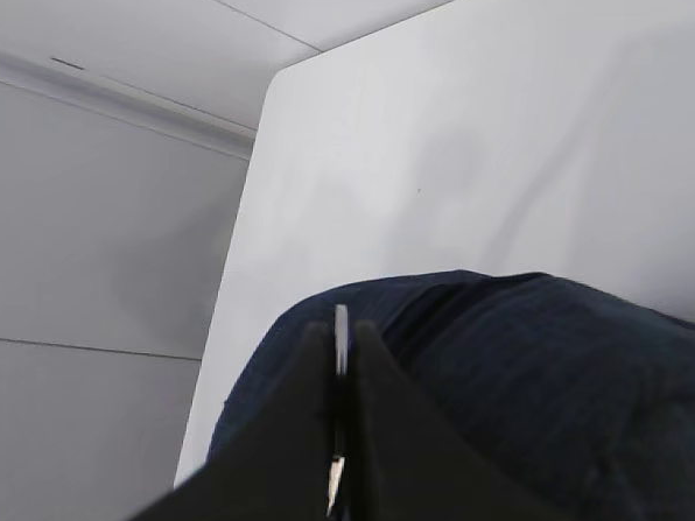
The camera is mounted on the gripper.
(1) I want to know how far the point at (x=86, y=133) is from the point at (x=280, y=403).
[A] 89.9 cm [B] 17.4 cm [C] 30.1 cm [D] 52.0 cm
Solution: A
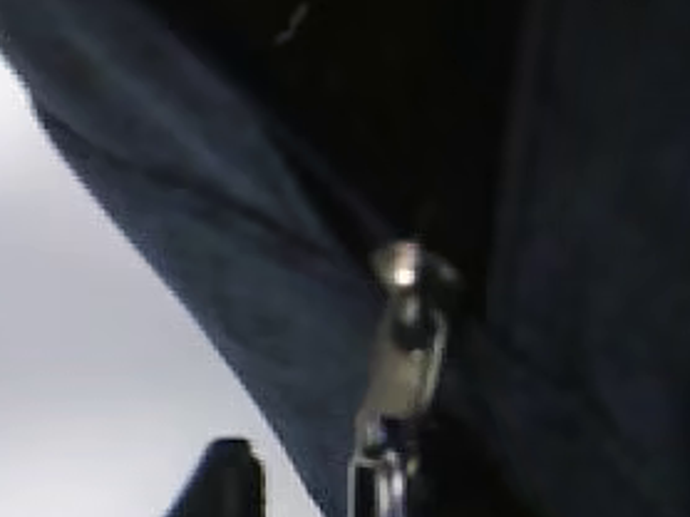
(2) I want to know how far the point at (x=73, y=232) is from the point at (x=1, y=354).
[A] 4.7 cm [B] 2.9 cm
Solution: B
